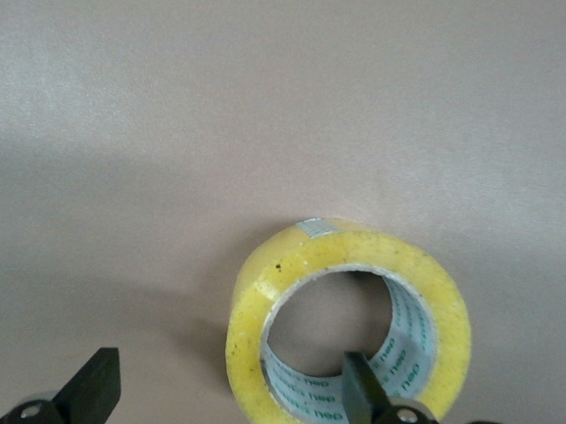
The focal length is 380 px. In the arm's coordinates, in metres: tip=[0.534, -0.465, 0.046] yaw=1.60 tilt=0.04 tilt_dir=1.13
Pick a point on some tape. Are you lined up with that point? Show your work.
Tape: pixel (262, 353)
Where the gripper would land: (232, 368)
Error right in the image: about 0.013 m
Error up in the image: about 0.006 m
Image right, in the arm's axes = (cos(yaw), sin(yaw)) = (cos(1.60), sin(1.60)) = (-0.029, 1.000)
Image up, in the arm's axes = (-sin(yaw), cos(yaw)) = (-1.000, -0.029)
Move = error right * image right + error up * image up = 0.013 * (-0.029, 1.000) + 0.006 * (-1.000, -0.029) = (-0.006, 0.013) m
New position = tip + move = (0.534, -0.465) + (-0.006, 0.013) = (0.528, -0.452) m
Distance to move = sqrt((-0.006)^2 + 0.013^2) = 0.014 m
Lined up (within 0.02 m)? 0.014 < 0.02, so yes
